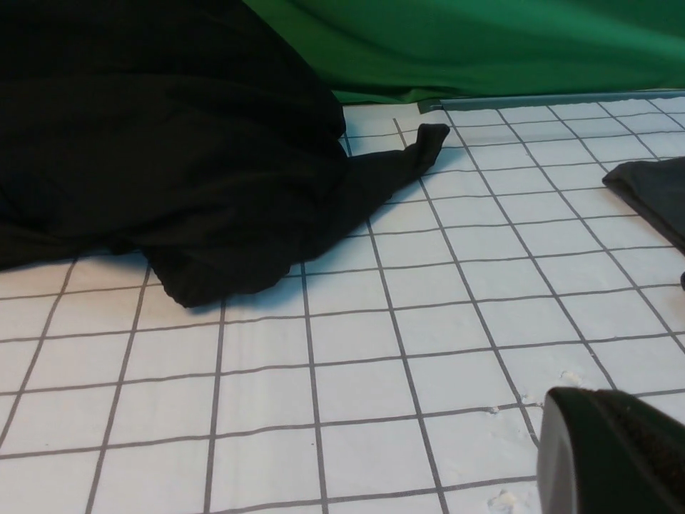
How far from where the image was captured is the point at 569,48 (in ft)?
1.916

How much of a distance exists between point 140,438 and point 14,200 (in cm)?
17.5

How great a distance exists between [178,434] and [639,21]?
0.537 m

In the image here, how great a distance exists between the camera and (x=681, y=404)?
0.290 meters

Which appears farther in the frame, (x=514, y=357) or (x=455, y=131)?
(x=455, y=131)

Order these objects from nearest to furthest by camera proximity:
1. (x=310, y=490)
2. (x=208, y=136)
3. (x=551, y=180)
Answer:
(x=310, y=490), (x=208, y=136), (x=551, y=180)

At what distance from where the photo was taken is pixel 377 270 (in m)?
0.383

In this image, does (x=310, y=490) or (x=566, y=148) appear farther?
(x=566, y=148)

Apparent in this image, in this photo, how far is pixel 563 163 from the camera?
494mm

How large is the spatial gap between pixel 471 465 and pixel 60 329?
0.224 metres

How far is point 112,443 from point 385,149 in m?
0.324

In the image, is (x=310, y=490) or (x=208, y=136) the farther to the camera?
(x=208, y=136)

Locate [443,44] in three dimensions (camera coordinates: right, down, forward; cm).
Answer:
(9.1, -19.0, 58.1)

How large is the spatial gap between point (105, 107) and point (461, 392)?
247 mm

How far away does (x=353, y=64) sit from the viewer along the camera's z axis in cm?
58.9

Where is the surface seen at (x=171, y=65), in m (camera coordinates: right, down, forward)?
(-0.104, -0.117, 0.398)

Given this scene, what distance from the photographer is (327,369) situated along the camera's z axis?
1.034ft

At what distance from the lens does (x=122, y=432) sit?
11.26 inches

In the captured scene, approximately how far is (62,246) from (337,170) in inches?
7.13

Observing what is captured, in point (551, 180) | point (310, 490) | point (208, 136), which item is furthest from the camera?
point (551, 180)

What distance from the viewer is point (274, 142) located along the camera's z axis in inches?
15.43

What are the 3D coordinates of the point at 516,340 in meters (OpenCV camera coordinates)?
(0.089, 0.043, 0.329)

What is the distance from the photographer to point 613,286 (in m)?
0.363
